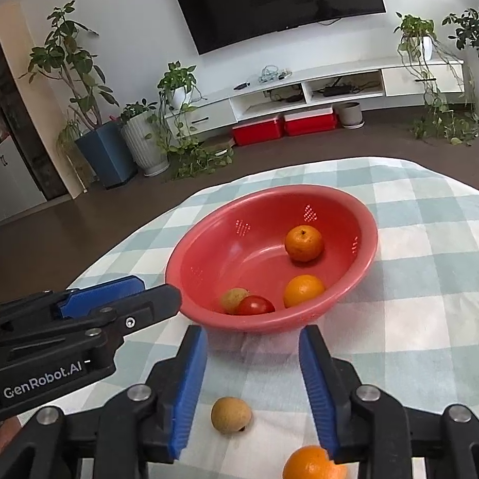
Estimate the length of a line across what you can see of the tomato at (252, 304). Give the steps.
Physical span ~ 2.9 cm
Edge pixels: (238, 305), (272, 304)
Span in pixels = sqrt((272 - 238)**2 + (305 - 304)**2) = 34 px
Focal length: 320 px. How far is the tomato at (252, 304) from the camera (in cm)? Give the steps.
Distance = focal length * physical span / span in pixels = 320 * 2.9 / 34 = 27.3 cm
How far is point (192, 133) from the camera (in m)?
2.097
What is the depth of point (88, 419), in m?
0.071
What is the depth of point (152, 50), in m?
1.981
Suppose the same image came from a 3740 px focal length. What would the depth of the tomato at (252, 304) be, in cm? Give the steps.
Distance = focal length * physical span / span in pixels = 3740 * 2.9 / 34 = 319.0 cm
